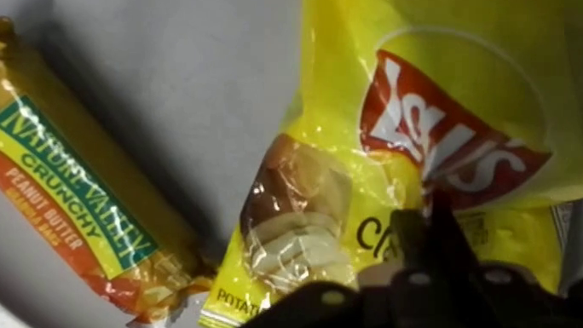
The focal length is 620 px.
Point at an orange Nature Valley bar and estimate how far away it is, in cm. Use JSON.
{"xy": [59, 184], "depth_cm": 20.6}
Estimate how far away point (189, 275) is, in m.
0.225
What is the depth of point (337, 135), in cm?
16.8
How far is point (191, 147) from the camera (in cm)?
22.4
